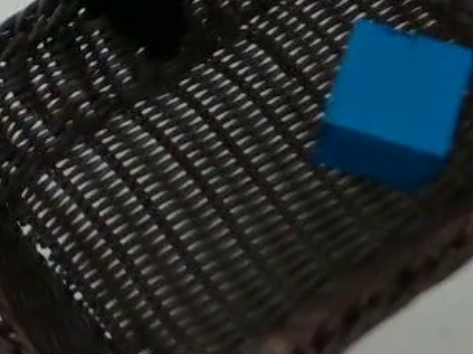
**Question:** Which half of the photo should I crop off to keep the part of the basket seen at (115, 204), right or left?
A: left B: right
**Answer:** B

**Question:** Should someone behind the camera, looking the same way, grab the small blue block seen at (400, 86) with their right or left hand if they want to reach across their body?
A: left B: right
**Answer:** A

